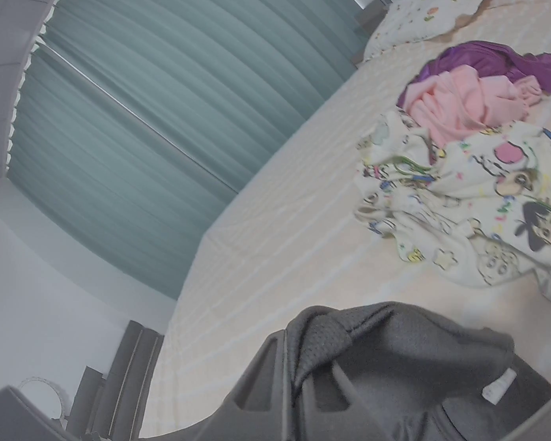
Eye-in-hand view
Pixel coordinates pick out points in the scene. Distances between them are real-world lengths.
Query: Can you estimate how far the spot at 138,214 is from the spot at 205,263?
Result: 4.1 ft
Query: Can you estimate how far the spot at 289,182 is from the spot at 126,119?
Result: 5.0 ft
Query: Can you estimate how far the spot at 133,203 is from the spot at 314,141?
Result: 5.6 ft
